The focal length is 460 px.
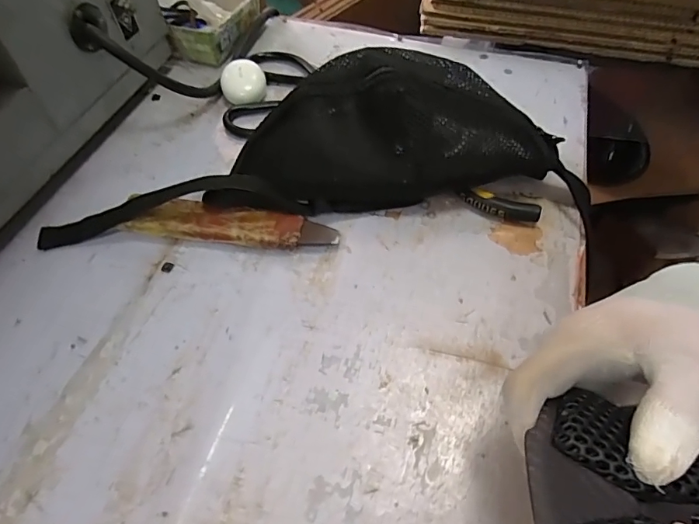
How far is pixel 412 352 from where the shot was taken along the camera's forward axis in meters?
0.33

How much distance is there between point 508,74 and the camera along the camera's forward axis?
52.1 centimetres

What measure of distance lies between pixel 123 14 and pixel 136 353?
1.081 ft

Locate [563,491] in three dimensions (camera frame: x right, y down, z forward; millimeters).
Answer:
(91, 97, 191)

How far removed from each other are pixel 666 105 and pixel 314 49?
2.441 feet

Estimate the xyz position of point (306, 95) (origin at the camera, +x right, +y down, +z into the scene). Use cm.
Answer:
(-3.6, -14.3, 39.1)

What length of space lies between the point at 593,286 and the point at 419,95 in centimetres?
80.1

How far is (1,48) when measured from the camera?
0.35 metres

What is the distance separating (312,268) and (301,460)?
146 millimetres

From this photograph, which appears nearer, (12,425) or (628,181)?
(12,425)

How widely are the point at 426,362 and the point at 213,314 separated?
164 millimetres

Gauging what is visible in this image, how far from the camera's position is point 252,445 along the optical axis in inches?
11.79

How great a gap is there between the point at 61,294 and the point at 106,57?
0.22 m

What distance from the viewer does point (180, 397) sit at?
32.0 centimetres

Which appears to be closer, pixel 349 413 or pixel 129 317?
pixel 349 413

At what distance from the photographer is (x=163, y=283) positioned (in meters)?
0.37

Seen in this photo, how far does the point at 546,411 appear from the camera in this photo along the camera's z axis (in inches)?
8.72

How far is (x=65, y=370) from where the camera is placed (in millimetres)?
333

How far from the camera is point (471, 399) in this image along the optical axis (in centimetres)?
30.7

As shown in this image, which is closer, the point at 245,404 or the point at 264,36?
the point at 245,404

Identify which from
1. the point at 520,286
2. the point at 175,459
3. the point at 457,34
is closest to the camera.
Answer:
the point at 175,459

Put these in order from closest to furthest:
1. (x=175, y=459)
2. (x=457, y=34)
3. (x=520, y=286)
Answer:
(x=175, y=459)
(x=520, y=286)
(x=457, y=34)

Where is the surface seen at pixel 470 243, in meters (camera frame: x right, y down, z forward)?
(0.103, -0.016, 0.384)
